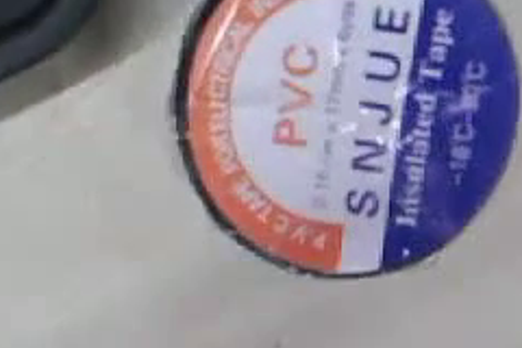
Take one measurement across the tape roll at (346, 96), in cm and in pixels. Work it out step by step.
True size ~ 5.1 cm
Edge pixels: (190, 170), (510, 43)
Size in pixels = sqrt((510 - 190)**2 + (170 - 43)**2) = 344 px
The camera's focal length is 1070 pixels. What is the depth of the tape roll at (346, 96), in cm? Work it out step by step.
Depth = focal length * true size / size in pixels = 1070 * 5.1 / 344 = 15.9 cm
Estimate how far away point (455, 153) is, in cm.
16.3
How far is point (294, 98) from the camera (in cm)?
16.1
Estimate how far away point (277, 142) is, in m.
0.162
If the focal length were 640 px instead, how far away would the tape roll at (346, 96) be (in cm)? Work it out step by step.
Depth = focal length * true size / size in pixels = 640 * 5.1 / 344 = 9.5 cm
